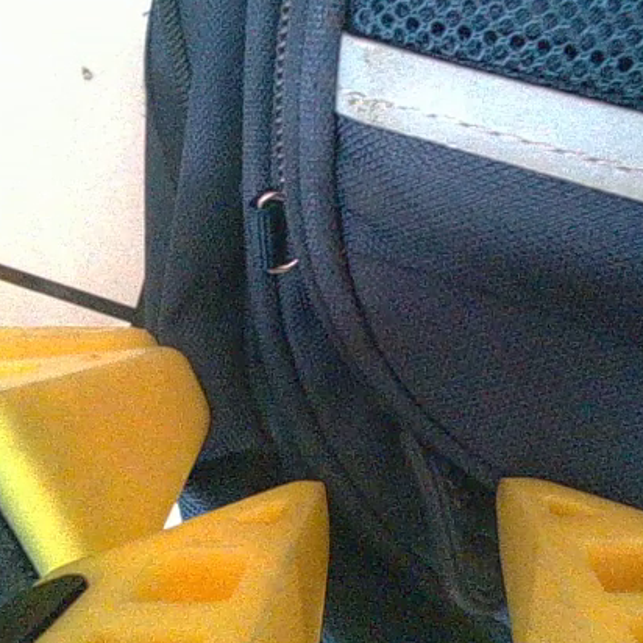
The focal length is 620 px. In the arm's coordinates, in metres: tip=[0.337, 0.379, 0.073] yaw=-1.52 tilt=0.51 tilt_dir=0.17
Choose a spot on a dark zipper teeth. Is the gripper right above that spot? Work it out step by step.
Dark zipper teeth: pixel (281, 75)
Where the gripper would land: (417, 495)
Error right in the picture ≈ -0.019 m
Error up in the picture ≈ 0.068 m
Picture right, in the arm's axes = (cos(yaw), sin(yaw)) = (cos(-1.52), sin(-1.52)) = (0.051, -0.999)
Picture up, in the arm's axes = (-sin(yaw), cos(yaw)) = (0.999, 0.051)
Move = error right × picture right + error up × picture up = -0.019 × (0.051, -0.999) + 0.068 × (0.999, 0.051) = (0.067, 0.022) m
Goal = tip + move = (0.337, 0.379) + (0.067, 0.022) = (0.404, 0.401) m
Length of the move = √(0.067² + 0.022²) = 0.071 m
Lined up (within 0.02 m)? 0.071 ≥ 0.02, so no
